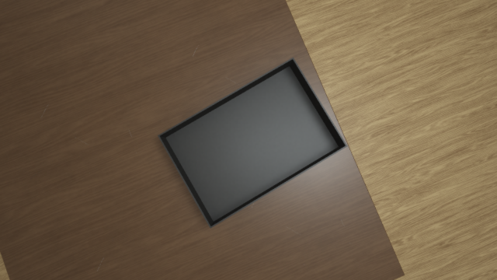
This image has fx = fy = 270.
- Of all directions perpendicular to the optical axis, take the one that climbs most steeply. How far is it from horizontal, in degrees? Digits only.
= 4
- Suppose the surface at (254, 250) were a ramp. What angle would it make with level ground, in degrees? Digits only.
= 0
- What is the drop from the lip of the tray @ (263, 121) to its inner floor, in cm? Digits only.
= 4.5
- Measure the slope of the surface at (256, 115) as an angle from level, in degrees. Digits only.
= 0
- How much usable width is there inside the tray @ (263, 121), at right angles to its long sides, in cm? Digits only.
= 21.7
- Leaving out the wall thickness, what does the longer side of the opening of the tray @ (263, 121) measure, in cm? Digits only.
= 32.8
